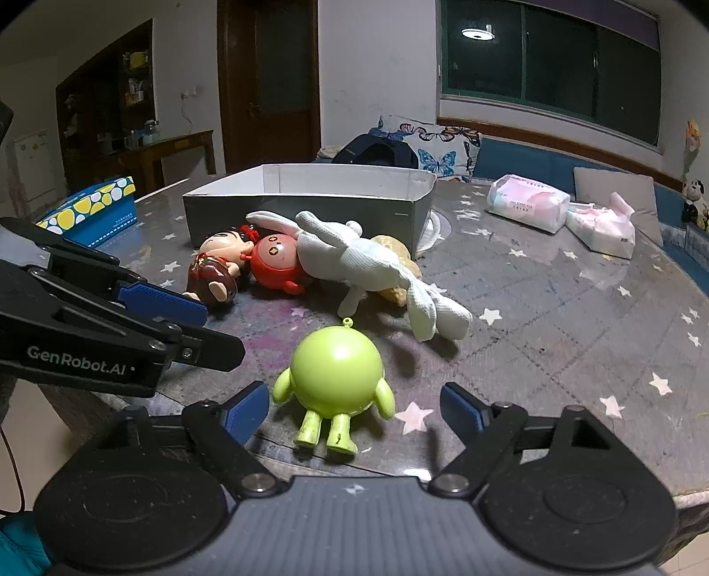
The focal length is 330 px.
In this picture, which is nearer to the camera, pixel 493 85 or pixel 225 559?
pixel 225 559

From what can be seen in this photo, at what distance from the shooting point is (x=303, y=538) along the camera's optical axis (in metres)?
0.04

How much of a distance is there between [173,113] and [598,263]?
3.17 metres

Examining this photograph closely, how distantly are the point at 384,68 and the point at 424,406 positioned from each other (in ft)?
7.33

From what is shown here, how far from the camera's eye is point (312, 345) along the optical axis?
14.9 cm

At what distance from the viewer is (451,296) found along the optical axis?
0.28 meters

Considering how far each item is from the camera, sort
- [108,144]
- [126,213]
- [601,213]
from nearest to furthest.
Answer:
[601,213] → [126,213] → [108,144]

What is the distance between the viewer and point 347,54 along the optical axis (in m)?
1.72

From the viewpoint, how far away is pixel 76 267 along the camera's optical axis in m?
0.12

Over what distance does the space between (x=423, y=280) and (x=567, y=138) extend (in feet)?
8.49

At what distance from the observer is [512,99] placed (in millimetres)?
2067

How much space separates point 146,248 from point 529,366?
0.49 metres

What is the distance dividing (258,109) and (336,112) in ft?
2.57

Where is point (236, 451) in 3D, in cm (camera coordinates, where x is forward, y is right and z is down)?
(6.7, -2.7, 3.3)

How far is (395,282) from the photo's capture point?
0.21 m

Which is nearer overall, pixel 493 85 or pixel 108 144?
pixel 493 85

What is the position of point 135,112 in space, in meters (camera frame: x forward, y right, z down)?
(2.365, -2.228, -1.986)

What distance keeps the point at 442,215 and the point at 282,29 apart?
251.0 centimetres

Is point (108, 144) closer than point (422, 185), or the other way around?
point (422, 185)

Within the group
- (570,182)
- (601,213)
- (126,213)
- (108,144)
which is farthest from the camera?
(108,144)

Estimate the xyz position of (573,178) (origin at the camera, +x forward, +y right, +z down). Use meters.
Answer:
(1.596, 1.359, -0.794)

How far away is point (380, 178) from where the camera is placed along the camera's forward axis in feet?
1.50

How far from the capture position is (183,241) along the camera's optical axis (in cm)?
41.5
